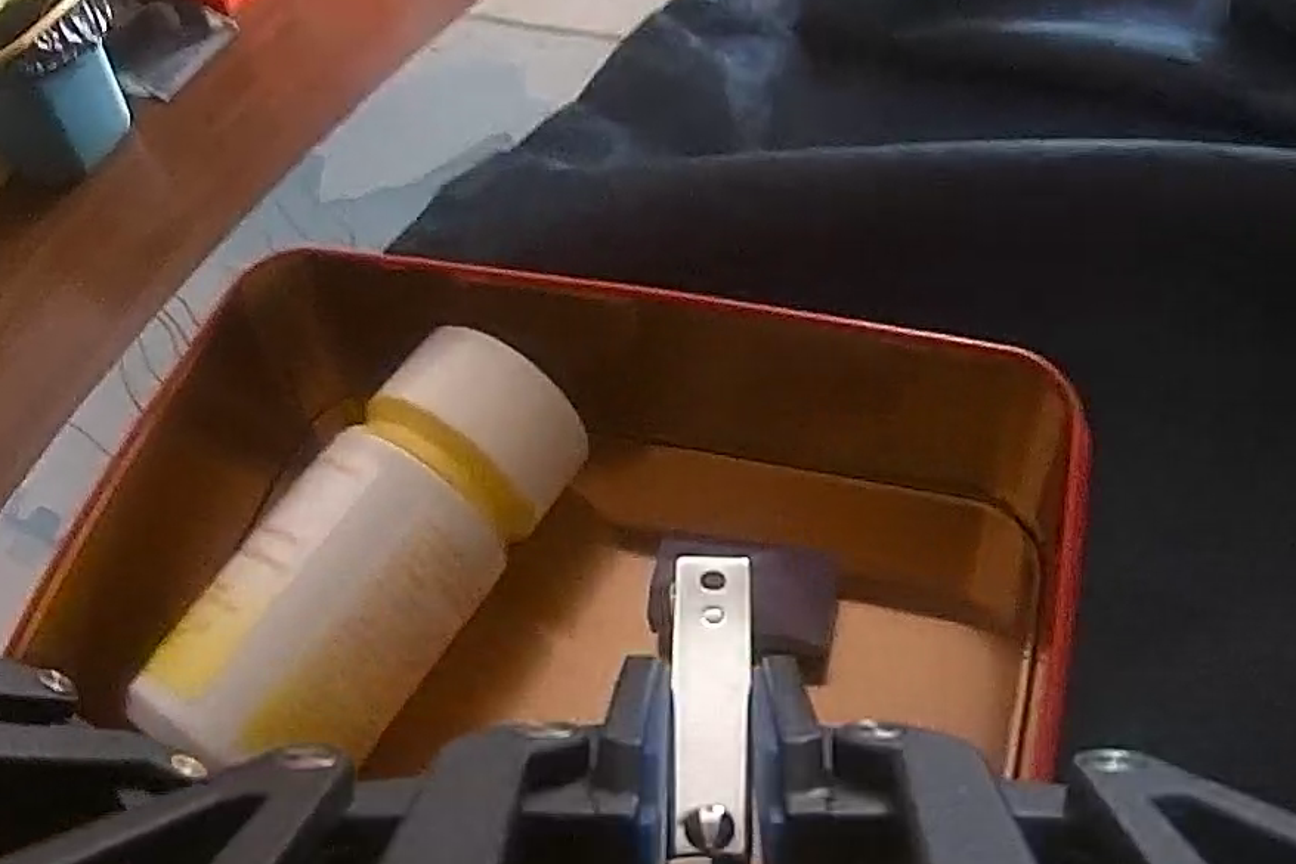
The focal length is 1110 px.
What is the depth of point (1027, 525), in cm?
23.0
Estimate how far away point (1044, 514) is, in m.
0.21
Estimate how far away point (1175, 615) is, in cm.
22.8
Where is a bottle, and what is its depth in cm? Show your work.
Location: (380, 584)
Edge pixels: (278, 499), (452, 638)
Size in the image = √((452 - 278)² + (638 - 499)²) = 223 px
True size ≈ 4.4 cm
Depth = focal length × true size / size in the image = 1110 × 4.4 / 223 = 21.9 cm
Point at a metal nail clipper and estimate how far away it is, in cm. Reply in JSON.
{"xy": [708, 671], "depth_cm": 13.2}
